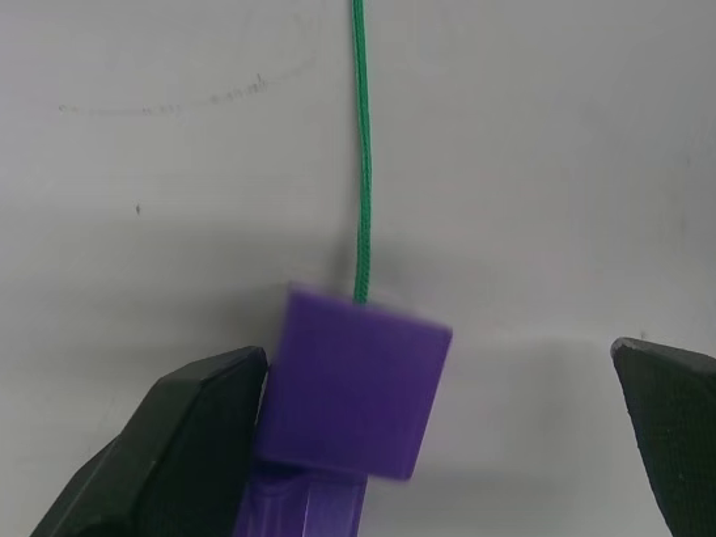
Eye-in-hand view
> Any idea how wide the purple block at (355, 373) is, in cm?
3 cm.
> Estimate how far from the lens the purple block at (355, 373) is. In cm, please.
9 cm.
